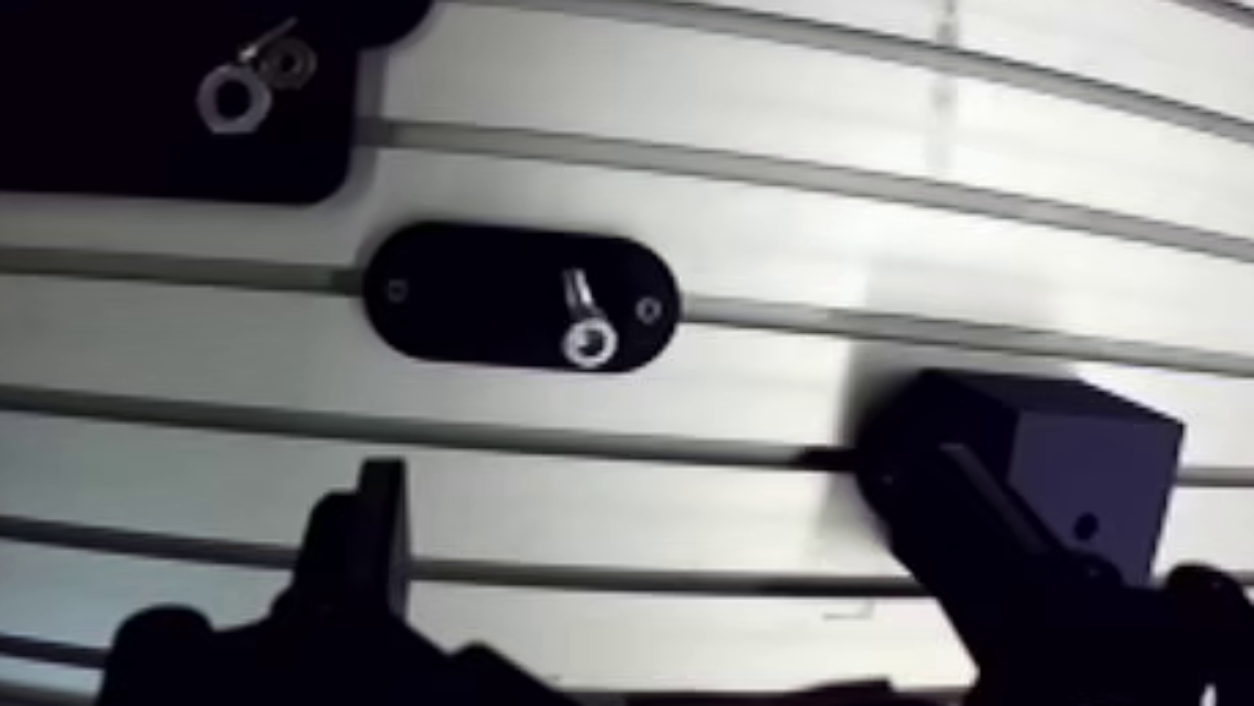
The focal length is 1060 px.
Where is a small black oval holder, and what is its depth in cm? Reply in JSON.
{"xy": [518, 296], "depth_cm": 34.0}
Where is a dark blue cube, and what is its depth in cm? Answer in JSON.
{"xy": [1052, 469], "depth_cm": 29.9}
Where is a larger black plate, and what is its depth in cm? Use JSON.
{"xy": [80, 20], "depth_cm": 32.0}
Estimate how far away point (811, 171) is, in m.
0.355
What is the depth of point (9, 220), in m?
0.341
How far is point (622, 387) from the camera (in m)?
0.362
